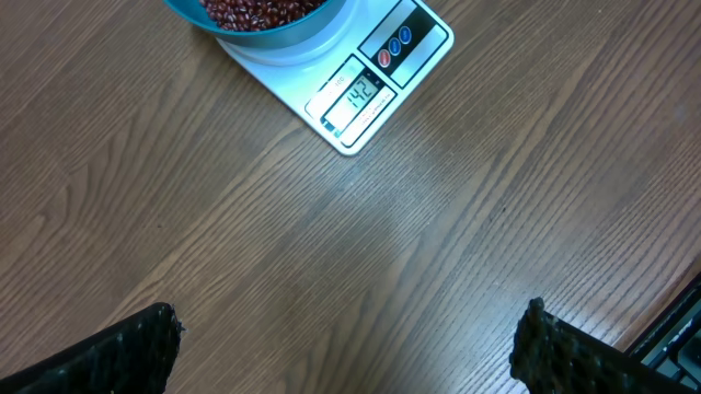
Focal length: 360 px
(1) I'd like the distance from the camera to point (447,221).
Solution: approximately 13.0 in
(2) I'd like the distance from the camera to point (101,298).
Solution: approximately 13.4 in
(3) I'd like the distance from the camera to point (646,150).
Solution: approximately 12.8 in
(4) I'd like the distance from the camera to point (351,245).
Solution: approximately 13.1 in
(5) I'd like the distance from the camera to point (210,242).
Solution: approximately 13.3 in
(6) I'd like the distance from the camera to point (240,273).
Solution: approximately 13.2 in
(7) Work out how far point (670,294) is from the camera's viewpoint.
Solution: approximately 12.6 in
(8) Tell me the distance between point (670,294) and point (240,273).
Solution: approximately 15.6 in
